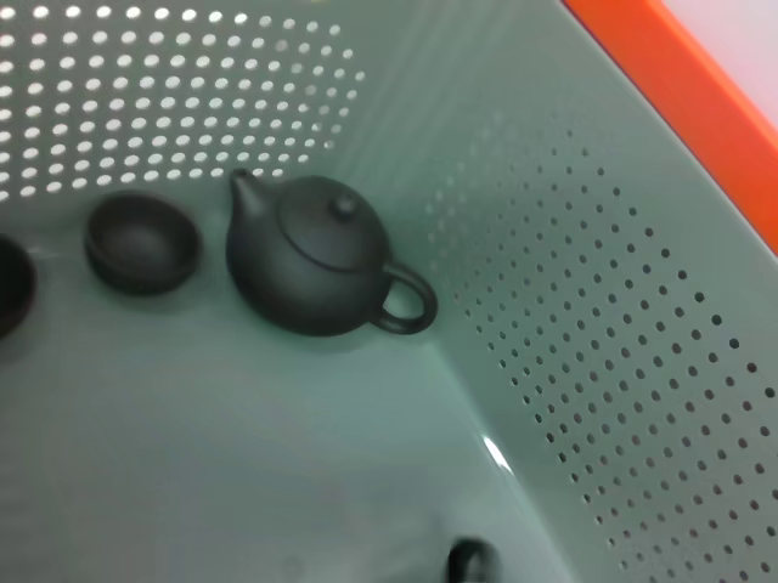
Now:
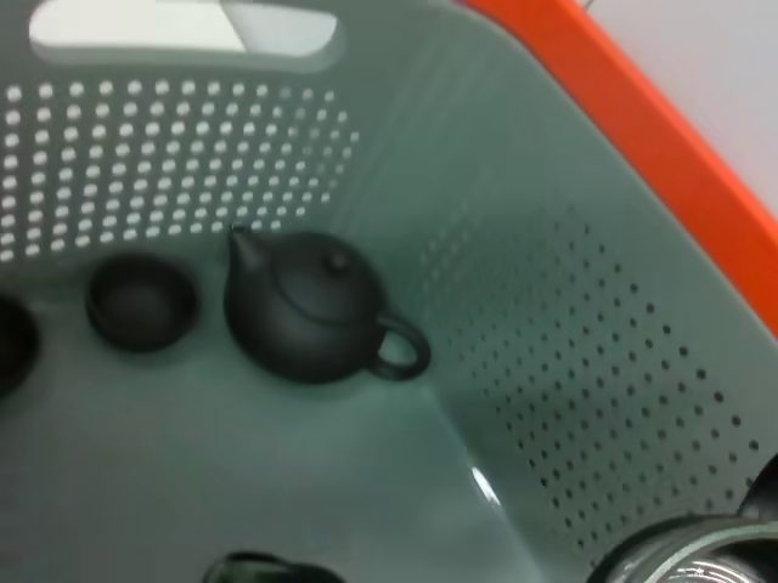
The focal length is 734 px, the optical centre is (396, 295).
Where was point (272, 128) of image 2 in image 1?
[275, 64]
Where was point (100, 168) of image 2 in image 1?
[97, 102]
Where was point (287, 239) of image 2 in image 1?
[291, 184]
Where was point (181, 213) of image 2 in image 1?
[181, 155]
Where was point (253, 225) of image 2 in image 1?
[254, 172]
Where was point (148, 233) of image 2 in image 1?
[147, 177]
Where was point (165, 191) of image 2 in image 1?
[164, 131]
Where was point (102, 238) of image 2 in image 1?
[100, 181]
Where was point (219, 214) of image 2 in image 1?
[219, 158]
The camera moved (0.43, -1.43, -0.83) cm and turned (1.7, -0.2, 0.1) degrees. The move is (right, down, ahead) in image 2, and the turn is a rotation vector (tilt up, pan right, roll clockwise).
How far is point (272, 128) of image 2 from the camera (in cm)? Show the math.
Match in image 1: (275, 64)
Lens distortion: small
With the camera's turn undone = (275, 64) rotated by (-1.7, 0.2, -0.1) degrees = (278, 88)
Shift in y = 88 - 128 = -40 px
Pixels from centre = 88 - 295 = -207 px
Depth = (focal length × move down - pixels from centre × move ahead) / shift = (734 × (-1.43) - (-207) × (-0.83)) / (-40) = (-1049.62 - 171.81) / (-40) = -1221.43 / (-40) = 30.5 cm
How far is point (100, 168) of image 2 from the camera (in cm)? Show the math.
Match in image 1: (97, 102)
Lens distortion: small
With the camera's turn undone = (97, 102) rotated by (-1.7, 0.2, -0.1) degrees = (102, 126)
Shift in y = 126 - 168 = -42 px
Pixels from centre = 126 - 295 = -169 px
Depth = (focal length × move down - pixels from centre × move ahead) / shift = (734 × (-1.43) - (-169) × (-0.83)) / (-42) = (-1049.62 - 140.27) / (-42) = -1189.89 / (-42) = 28.3 cm
